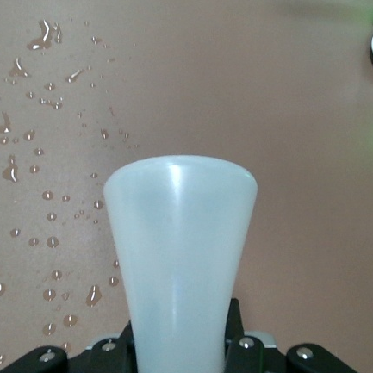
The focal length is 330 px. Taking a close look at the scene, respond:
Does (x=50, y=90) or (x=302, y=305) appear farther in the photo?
(x=50, y=90)

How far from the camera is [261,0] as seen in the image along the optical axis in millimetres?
520

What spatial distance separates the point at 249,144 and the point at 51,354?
0.33 meters

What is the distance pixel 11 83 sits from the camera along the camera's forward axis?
398mm

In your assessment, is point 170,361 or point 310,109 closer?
point 170,361

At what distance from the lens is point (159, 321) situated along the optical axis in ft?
0.38

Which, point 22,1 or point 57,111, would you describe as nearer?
point 57,111

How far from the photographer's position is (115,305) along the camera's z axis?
30.6 cm

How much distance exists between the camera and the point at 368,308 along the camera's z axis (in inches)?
12.97

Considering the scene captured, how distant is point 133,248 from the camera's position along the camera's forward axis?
0.12 m

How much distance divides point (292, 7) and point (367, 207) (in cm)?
34.4

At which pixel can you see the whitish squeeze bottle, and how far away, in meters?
(179,252), 0.117 meters

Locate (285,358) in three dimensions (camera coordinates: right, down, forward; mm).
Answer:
(34, 59, 110)

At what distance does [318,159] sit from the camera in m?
0.40

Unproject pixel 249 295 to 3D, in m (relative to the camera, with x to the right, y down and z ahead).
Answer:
(0.062, 0.108, 0.323)

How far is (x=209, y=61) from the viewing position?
451 mm

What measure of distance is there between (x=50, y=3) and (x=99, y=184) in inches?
10.92

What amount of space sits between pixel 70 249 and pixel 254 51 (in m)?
0.36
